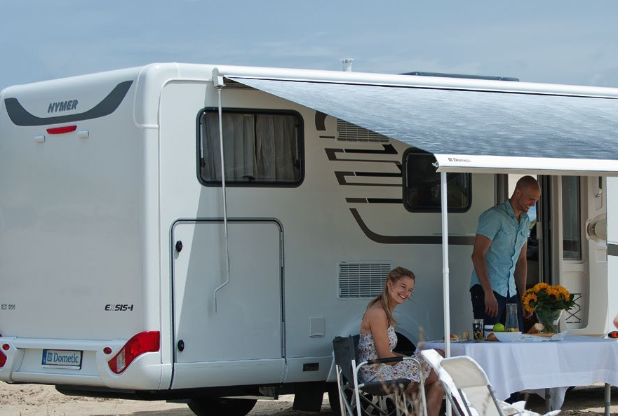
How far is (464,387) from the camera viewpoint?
42.5ft

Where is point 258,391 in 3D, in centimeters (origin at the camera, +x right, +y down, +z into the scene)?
(-36, 130, 1523)

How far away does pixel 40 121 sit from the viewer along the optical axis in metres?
15.6

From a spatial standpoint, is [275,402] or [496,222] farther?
[275,402]

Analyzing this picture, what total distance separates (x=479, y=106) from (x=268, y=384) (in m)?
2.75

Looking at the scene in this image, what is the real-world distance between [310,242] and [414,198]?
124cm

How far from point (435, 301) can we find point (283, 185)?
1827 mm

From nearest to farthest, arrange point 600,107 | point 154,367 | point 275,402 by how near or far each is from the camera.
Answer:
point 154,367
point 600,107
point 275,402

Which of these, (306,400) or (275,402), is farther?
(275,402)

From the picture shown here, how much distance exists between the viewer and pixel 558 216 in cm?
1790

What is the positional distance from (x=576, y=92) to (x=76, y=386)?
5.23 m

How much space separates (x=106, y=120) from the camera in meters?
14.7

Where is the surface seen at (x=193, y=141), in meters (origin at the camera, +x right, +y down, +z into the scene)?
(-0.78, -0.45, 14.64)

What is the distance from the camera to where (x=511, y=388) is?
14344 mm

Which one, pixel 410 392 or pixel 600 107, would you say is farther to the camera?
pixel 600 107

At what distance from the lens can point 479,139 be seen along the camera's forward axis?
14.1 m

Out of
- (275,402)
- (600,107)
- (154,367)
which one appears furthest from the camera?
(275,402)

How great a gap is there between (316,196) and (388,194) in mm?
816

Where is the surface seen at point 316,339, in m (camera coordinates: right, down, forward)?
(0.06, 0.94, 15.36)

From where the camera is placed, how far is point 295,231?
15.3 metres

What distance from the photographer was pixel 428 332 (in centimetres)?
1626

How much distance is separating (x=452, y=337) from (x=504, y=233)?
126 cm

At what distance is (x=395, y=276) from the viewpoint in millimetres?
14858
